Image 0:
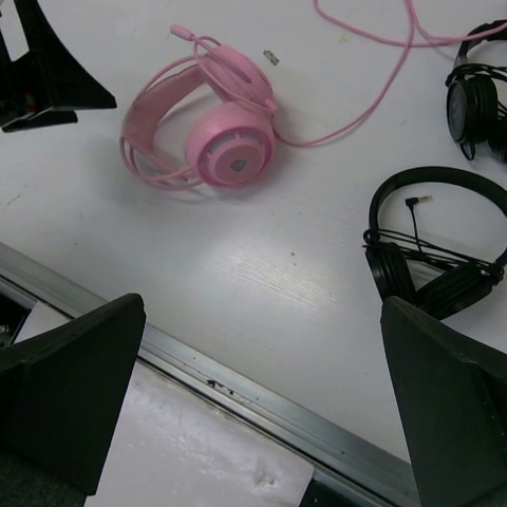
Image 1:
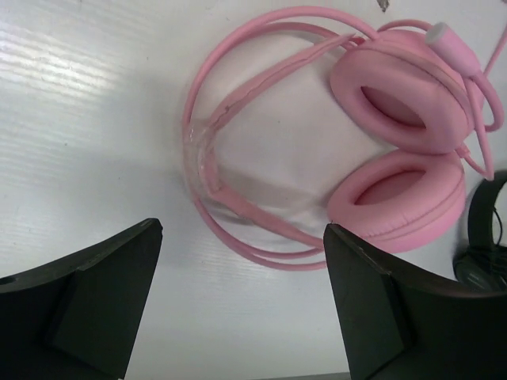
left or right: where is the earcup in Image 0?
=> Right.
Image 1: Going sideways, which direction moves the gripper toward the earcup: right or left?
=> Right.
